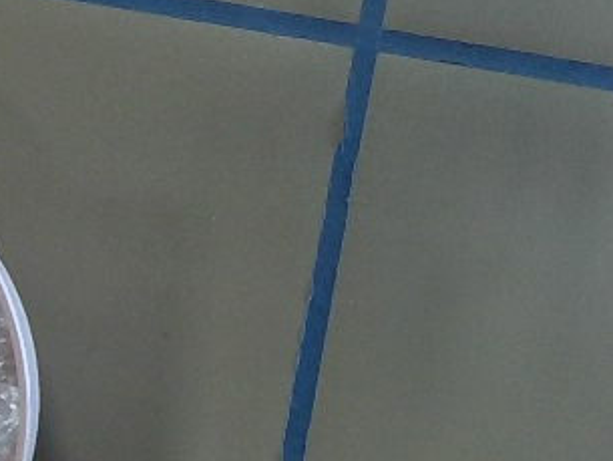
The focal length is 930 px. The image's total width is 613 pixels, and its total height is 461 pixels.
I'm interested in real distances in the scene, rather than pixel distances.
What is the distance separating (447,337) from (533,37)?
0.132 meters

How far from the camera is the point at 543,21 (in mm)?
405

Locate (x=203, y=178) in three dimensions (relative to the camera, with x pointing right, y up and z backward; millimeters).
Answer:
(-44, 22, -400)

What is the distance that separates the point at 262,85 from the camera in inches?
15.86

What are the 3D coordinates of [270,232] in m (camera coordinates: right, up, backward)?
(-0.016, -0.001, -0.398)

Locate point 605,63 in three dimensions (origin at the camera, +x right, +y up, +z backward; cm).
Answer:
(12.7, 7.0, -40.4)

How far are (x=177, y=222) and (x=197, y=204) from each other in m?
0.012

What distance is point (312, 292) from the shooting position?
1.301 feet

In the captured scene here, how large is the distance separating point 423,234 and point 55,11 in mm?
185

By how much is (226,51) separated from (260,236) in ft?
0.264

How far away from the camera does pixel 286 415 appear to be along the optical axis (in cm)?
39.3

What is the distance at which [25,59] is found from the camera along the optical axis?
40.4cm

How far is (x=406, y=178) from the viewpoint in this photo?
40.0 centimetres

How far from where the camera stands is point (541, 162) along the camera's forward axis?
401mm

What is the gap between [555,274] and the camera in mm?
397

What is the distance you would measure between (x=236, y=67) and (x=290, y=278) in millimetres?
93

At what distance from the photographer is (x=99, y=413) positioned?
392mm

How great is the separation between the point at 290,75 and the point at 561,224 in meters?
0.132
